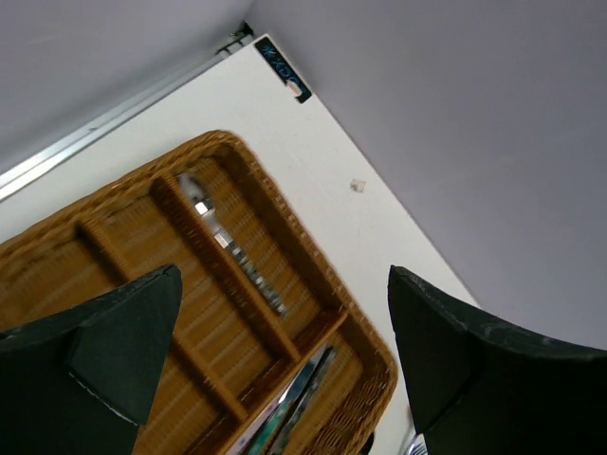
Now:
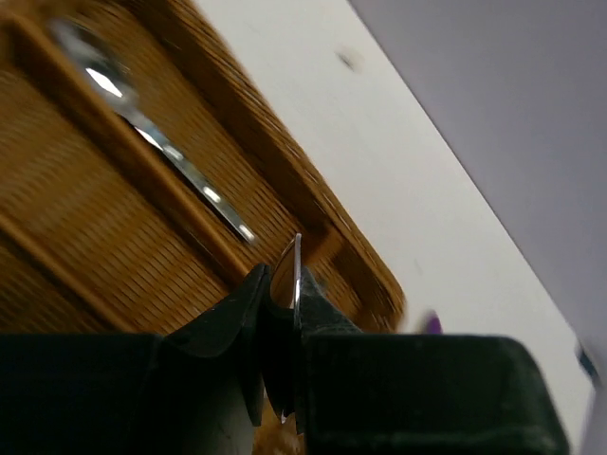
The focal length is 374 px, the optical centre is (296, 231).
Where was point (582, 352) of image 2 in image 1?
hidden
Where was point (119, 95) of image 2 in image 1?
[207, 214]
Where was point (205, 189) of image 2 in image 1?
[257, 279]
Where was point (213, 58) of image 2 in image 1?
[268, 193]
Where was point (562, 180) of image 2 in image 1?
[525, 278]
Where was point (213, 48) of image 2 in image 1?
[269, 187]
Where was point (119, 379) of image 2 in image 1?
on the gripper
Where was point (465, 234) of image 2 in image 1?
hidden
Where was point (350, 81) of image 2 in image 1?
[358, 200]
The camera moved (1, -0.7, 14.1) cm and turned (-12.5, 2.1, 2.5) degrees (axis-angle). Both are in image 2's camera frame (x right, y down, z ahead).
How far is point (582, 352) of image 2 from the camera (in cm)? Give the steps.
Same point in image 1: hidden, so can't triangulate
Depth: about 73.2 cm
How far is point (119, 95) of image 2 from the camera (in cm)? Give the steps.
Same point in image 1: (207, 214)
Lens distortion: small
Without the rotation = (207, 214) rotated by (12.5, -2.1, -2.5) degrees = (187, 134)
Shift in x = 187 - 119 = 68 px
Pixels from centre = 187 - 296 = -109 px
Depth = (focal length * move right - pixels from centre * move ahead) / shift = (374 * 1 - (-109) * 14.1) / 68 = (374 - (-1536.9)) / 68 = 1910.9 / 68 = 28.1 cm
